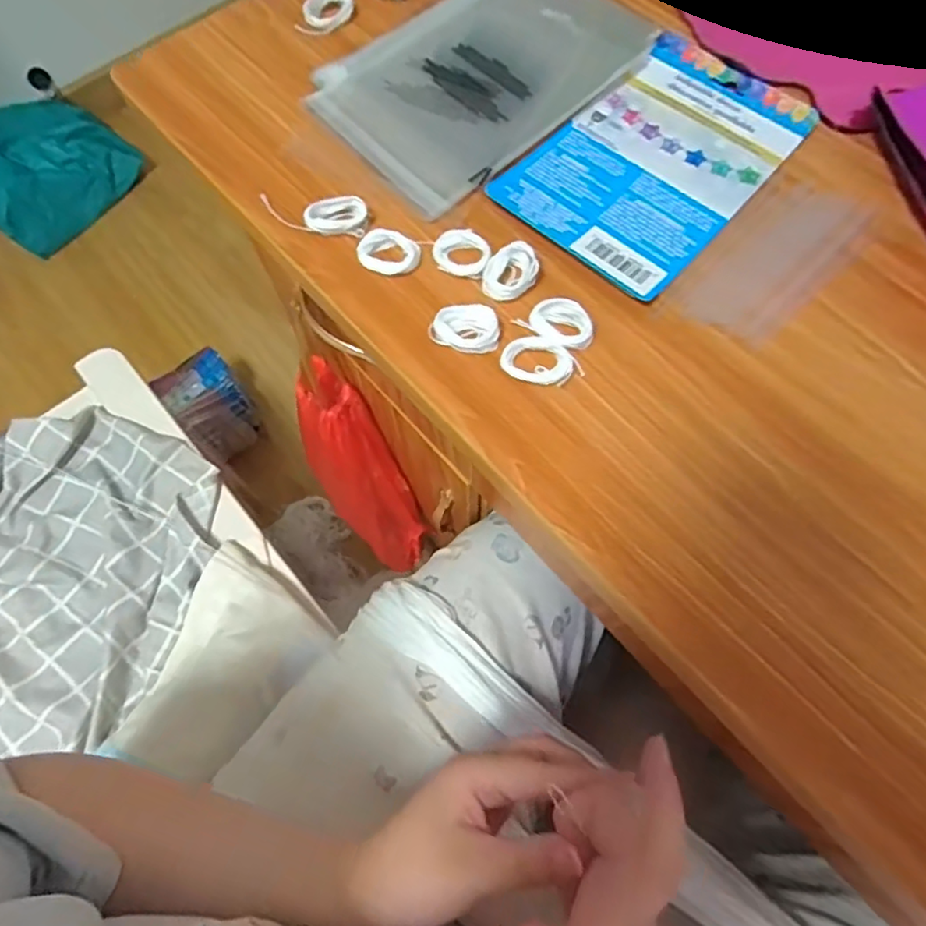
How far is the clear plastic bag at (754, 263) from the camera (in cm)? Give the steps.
Edge pixels: (660, 308), (871, 209)
True size ≈ 12.9 cm
Apparent size = √((871 - 660)² + (308 - 209)²) = 233 px
Focal length ≈ 610 px
Distance = focal length · true size / apparent size = 610 · 12.9 / 233 = 33.8 cm
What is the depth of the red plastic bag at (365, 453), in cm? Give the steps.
Edge pixels: (302, 365), (408, 571)
True size ≈ 25.6 cm
Apparent size = √((408 - 302)² + (571 - 365)²) = 232 px
Distance = focal length · true size / apparent size = 610 · 25.6 / 232 = 67.3 cm
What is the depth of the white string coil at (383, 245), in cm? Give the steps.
Edge pixels: (356, 252), (421, 252)
True size ≈ 3.7 cm
Apparent size = 421 - 356 = 65 px
Distance = focal length · true size / apparent size = 610 · 3.7 / 65 = 34.7 cm
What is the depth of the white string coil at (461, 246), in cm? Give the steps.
Edge pixels: (432, 253), (491, 253)
True size ≈ 3.3 cm
Apparent size = 491 - 432 = 59 px
Distance = focal length · true size / apparent size = 610 · 3.3 / 59 = 34.1 cm
